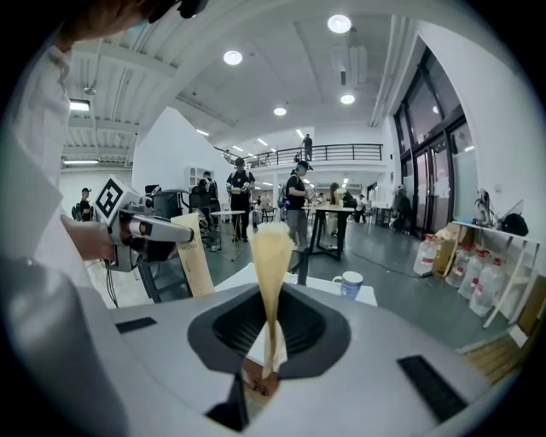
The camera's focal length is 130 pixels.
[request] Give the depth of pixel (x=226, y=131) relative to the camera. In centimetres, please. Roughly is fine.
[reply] about 713cm
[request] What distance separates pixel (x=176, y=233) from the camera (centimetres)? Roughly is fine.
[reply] about 17cm
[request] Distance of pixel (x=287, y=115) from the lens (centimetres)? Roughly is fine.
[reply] about 554cm
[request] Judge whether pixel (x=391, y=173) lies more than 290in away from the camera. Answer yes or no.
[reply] no
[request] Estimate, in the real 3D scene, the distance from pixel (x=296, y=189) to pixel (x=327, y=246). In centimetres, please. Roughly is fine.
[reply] about 122cm
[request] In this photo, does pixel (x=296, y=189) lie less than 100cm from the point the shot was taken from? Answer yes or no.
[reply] no
